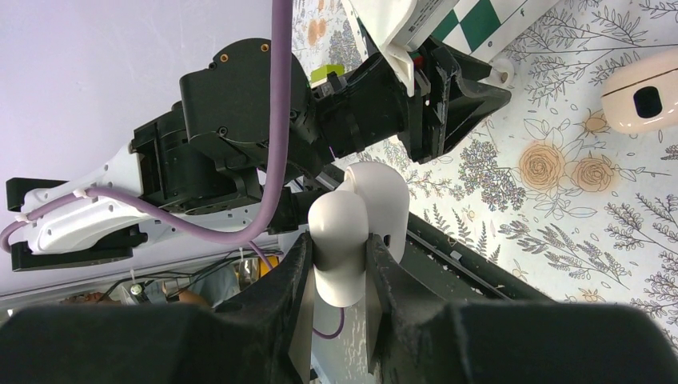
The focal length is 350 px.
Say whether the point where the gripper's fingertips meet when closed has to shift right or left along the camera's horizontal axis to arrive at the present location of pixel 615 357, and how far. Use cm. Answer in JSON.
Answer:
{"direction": "right", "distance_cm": 2.7}

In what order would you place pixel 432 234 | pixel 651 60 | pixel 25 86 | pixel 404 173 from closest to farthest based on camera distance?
pixel 651 60 → pixel 432 234 → pixel 404 173 → pixel 25 86

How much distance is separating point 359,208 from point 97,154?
0.81 meters

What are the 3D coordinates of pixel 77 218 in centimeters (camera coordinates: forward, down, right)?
(29.4, 1.9, -22.8)

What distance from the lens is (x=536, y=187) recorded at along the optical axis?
0.30 meters

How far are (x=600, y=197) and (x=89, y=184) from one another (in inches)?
16.03

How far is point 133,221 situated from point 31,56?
0.59 meters

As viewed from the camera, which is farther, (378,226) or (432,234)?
(432,234)

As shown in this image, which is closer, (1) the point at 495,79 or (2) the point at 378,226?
(2) the point at 378,226

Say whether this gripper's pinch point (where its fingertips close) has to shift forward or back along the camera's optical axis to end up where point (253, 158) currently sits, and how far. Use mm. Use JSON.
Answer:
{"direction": "forward", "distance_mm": 66}

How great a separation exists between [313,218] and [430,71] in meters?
0.14

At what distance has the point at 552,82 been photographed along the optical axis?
278 mm

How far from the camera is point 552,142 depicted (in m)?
0.28

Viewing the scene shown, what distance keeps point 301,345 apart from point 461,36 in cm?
35.3

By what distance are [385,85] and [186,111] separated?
127 millimetres

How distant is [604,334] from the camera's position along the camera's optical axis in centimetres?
3.5

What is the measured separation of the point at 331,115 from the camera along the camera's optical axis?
0.23 metres

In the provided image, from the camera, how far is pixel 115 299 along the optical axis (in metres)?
0.85

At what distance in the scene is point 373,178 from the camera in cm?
14.8

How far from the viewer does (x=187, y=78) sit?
18.2 cm

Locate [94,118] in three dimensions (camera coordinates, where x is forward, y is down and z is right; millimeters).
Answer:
(711, -160, -514)

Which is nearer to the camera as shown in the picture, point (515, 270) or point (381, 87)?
point (381, 87)

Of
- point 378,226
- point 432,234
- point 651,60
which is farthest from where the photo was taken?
point 432,234

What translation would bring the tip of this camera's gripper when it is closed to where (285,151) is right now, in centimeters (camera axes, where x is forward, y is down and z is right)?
(2.2, -4.0, -2.7)

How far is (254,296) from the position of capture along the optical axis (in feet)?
0.28

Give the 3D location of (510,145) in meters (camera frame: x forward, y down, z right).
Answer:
(0.318, -0.047, 0.156)

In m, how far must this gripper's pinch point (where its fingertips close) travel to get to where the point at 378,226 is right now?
0.02
